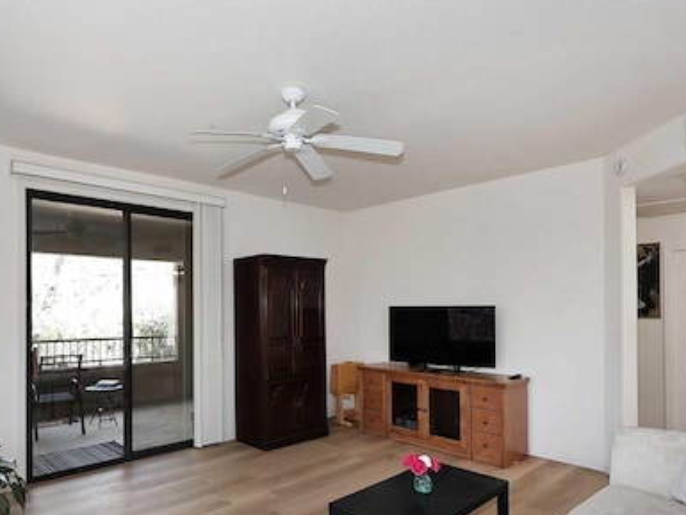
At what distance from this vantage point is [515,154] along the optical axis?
420cm

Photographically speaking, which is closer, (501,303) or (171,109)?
(171,109)

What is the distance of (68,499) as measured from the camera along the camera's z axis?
9.95ft

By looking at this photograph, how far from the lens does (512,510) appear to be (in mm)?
3313

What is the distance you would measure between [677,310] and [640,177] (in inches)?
87.3

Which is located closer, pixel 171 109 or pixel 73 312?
pixel 171 109

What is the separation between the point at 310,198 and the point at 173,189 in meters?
1.59

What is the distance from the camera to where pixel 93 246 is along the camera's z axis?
3963 millimetres

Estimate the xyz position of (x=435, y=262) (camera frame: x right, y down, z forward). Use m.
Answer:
(0.95, 0.08, 5.39)

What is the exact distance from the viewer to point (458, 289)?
5.19 metres

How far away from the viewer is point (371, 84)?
2761 millimetres

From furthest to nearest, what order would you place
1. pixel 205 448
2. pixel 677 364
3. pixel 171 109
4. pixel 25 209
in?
pixel 677 364 > pixel 205 448 > pixel 25 209 > pixel 171 109

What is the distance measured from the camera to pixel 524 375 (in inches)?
186

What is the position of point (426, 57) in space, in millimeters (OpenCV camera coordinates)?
(380, -960, 2540)

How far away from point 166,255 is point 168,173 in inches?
32.0

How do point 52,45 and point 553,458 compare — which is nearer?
point 52,45

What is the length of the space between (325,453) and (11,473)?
2.67 metres

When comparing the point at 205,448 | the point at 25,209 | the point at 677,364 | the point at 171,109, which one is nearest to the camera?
the point at 171,109

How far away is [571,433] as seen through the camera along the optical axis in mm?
4395

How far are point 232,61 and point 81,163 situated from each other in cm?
214

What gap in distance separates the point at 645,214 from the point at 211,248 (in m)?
4.42

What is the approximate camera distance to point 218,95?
2.74 metres

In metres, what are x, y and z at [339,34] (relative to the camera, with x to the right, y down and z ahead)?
(-0.04, -0.98, 2.25)
